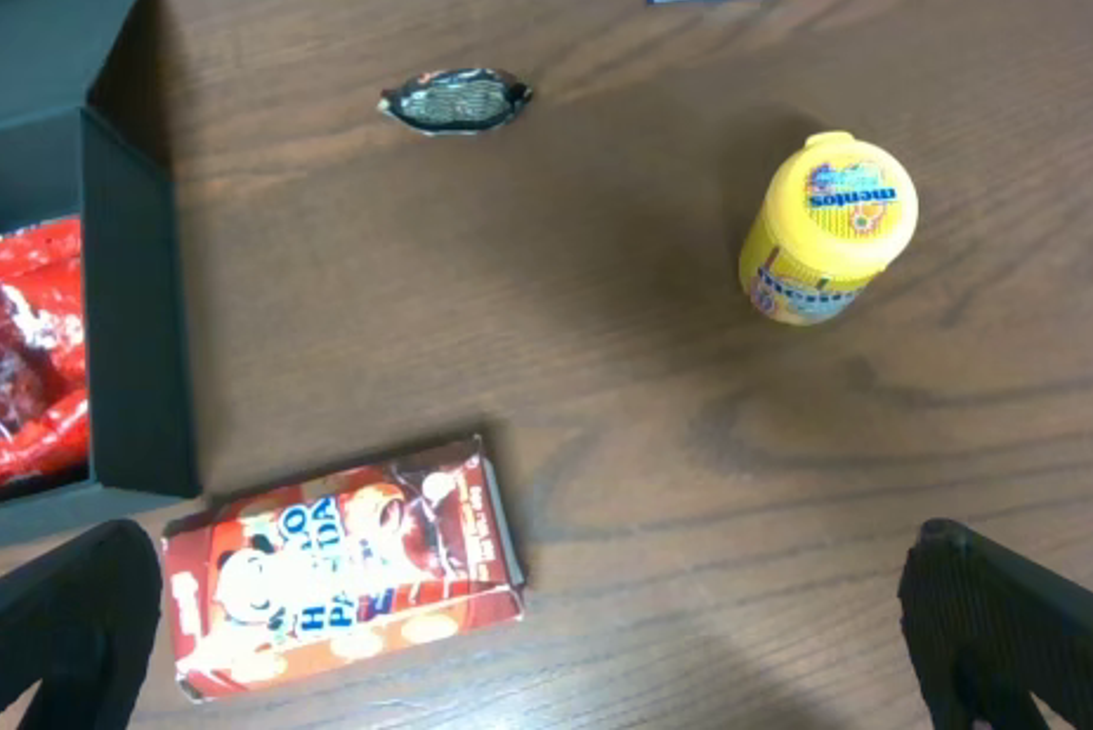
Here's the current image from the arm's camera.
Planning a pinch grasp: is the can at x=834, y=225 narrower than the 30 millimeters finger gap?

no

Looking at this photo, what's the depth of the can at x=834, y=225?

292 millimeters

